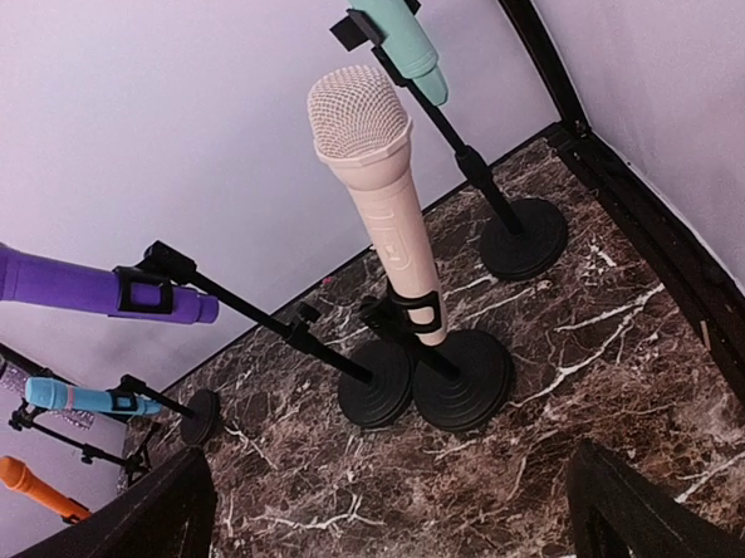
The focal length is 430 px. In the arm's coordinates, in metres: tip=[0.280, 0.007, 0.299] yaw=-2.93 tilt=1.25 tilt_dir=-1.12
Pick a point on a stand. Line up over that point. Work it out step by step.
Stand: pixel (375, 382)
Going straight down, the gripper lands at: (601, 521)
Gap right in the picture ≈ -0.216 m
Gap up in the picture ≈ 0.189 m
Picture right, in the arm's axes = (cos(yaw), sin(yaw)) = (cos(-2.93), sin(-2.93)) = (-0.978, -0.210)
Picture up, in the arm's axes = (-sin(yaw), cos(yaw)) = (0.210, -0.978)
Move = gap right * picture right + gap up * picture up = -0.216 * (-0.978, -0.210) + 0.189 * (0.210, -0.978) = (0.251, -0.139) m
Target = tip + move = (0.280, 0.007) + (0.251, -0.139) = (0.531, -0.132) m
Distance to move = sqrt(0.251^2 + (-0.139)^2) = 0.287 m
Lined up already (within 0.02 m)? 0.287 >= 0.02, so no
